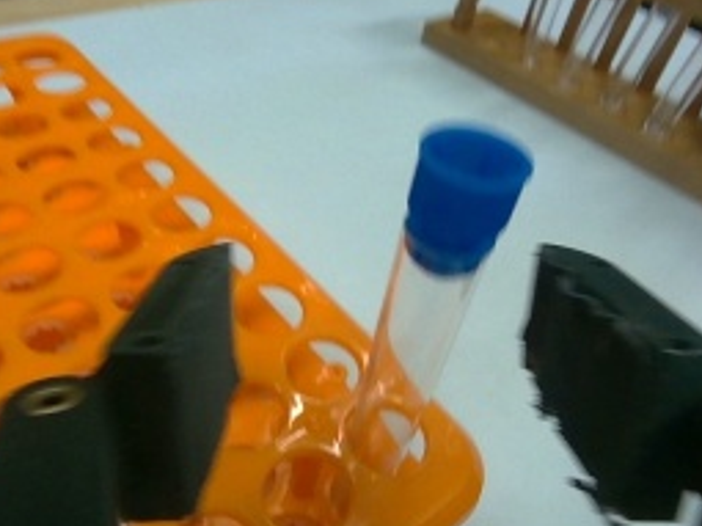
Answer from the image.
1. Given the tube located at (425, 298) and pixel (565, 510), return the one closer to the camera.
the tube located at (425, 298)
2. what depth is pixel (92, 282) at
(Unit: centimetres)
approximately 15.1 cm
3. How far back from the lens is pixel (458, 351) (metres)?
approximately 0.218 m
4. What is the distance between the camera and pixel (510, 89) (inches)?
approximately 14.9 in
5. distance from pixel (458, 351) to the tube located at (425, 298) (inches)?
approximately 4.9 in
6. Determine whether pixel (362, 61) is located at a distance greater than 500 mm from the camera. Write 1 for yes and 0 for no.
0
